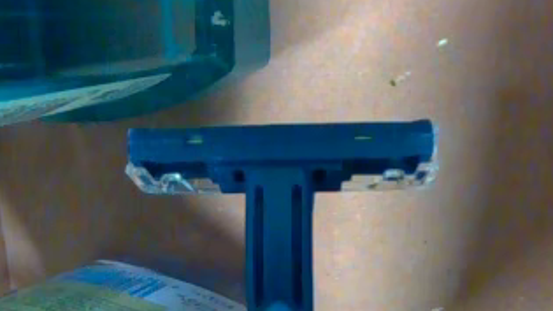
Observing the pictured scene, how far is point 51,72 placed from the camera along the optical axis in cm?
7.0

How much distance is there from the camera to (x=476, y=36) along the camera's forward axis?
130 millimetres

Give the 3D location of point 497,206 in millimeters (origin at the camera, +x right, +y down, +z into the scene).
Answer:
(52, 12, 135)

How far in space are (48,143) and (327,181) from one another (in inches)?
4.12

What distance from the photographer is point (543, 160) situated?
13.1cm

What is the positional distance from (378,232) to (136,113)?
0.067 m

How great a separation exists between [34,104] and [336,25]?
0.082 metres

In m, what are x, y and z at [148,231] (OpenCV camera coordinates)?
(-0.037, 0.022, 0.163)

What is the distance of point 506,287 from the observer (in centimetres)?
13.8

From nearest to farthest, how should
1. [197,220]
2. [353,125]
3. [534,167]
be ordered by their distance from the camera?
[353,125]
[534,167]
[197,220]

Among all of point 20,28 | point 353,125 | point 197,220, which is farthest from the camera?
point 197,220

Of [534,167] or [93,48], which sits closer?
[93,48]

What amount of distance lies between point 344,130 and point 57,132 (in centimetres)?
10.5

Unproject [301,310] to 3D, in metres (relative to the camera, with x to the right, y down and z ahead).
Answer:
(0.004, 0.023, 0.082)

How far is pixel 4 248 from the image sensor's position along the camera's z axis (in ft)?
0.589

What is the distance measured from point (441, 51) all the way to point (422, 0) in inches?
0.47

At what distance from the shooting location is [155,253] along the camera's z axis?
0.537ft

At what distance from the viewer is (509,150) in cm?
13.2

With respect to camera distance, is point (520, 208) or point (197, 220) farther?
point (197, 220)

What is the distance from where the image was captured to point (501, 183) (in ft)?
0.441

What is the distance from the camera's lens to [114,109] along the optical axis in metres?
0.118

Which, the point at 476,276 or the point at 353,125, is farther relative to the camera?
the point at 476,276

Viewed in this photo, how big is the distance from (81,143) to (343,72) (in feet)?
0.254
